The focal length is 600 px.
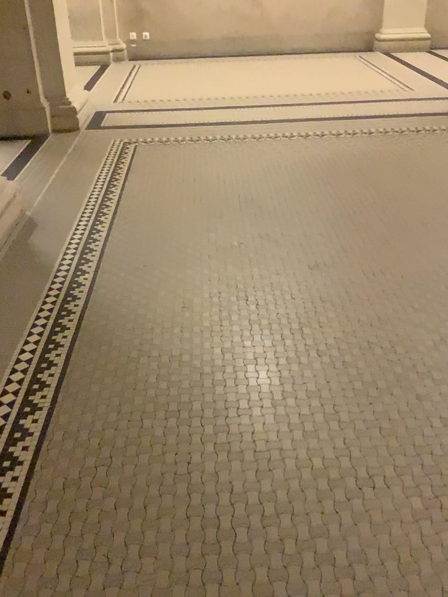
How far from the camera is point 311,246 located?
3019mm

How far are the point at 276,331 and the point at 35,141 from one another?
135 inches

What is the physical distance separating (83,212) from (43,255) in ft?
1.84

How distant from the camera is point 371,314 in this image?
8.04 feet

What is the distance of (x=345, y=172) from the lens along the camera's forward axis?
3.98 meters

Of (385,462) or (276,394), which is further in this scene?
(276,394)

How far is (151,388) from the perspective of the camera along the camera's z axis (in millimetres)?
2062

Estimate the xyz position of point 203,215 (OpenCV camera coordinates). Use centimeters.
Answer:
(-12, -47, 340)

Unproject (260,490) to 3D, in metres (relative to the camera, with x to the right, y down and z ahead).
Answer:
(0.10, 0.53, 1.66)

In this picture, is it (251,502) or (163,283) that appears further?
(163,283)

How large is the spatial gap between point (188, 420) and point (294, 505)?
46 centimetres

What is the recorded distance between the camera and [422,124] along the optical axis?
16.4ft

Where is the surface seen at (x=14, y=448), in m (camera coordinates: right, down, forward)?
(-0.64, 0.46, 1.82)

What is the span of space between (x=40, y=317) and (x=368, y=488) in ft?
4.89

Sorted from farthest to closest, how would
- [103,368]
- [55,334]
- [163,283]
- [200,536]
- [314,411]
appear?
1. [163,283]
2. [55,334]
3. [103,368]
4. [314,411]
5. [200,536]

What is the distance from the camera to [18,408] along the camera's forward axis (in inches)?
78.0

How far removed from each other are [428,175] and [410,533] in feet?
9.38

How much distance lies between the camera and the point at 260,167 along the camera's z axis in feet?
13.5

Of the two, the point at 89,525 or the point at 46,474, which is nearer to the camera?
the point at 89,525

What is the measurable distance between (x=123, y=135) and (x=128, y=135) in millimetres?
50

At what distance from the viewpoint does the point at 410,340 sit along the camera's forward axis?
2.28 m

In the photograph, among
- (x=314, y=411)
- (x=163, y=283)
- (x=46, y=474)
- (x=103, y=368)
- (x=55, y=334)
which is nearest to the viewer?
(x=46, y=474)

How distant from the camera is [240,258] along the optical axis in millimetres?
2922
